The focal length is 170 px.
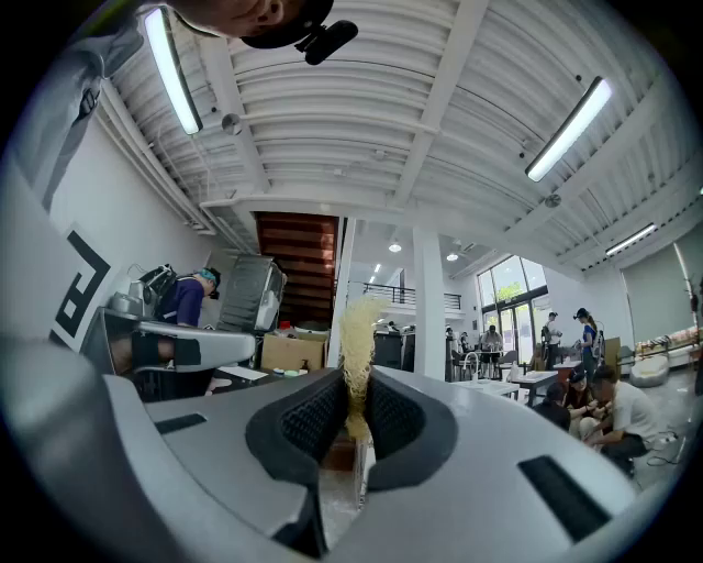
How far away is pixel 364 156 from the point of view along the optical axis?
5.412 ft

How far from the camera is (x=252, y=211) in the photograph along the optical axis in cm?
226.7

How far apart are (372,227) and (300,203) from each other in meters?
1.476

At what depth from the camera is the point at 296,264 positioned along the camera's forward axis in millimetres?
3045

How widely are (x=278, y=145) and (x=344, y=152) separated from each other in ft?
2.681

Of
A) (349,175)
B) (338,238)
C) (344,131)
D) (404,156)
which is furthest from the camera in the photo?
(338,238)

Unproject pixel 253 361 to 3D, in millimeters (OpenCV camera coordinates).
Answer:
(-950, 710, 1314)

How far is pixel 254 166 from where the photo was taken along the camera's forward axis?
163.1 centimetres

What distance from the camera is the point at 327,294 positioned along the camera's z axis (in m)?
3.362

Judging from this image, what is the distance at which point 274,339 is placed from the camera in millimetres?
1437

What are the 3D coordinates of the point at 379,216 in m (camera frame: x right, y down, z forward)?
(0.330, -0.947, 2.176)

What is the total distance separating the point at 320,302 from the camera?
3459 mm

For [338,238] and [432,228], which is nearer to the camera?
[432,228]

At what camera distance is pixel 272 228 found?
8.730ft

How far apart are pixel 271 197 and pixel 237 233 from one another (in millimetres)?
1591

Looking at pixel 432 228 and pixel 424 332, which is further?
pixel 432 228

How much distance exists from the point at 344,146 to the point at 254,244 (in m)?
2.799

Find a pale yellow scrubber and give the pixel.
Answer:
(357, 324)
